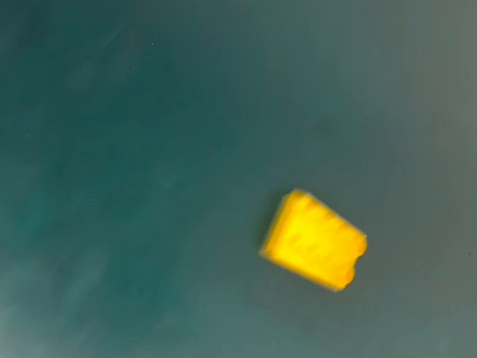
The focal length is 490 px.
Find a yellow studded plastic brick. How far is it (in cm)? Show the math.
Pixel: (317, 243)
Endpoints: (301, 274), (331, 210)
Size in the image = √((331 − 301)² + (274 − 210)²) = 71 px
True size ≈ 3.6 cm
Depth = focal length × true size / size in the image = 490 × 3.6 / 71 = 24.8 cm
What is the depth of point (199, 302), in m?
0.228
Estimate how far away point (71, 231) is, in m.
0.184
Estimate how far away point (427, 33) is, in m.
0.301
